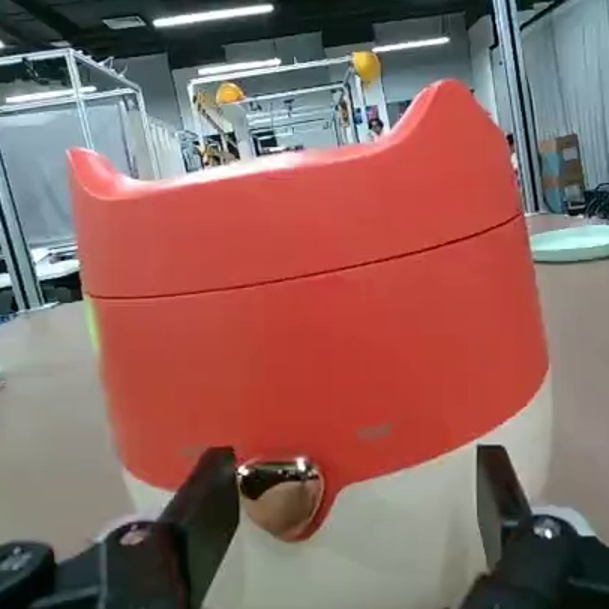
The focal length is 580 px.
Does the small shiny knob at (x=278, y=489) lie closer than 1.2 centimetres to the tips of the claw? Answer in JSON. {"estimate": false}
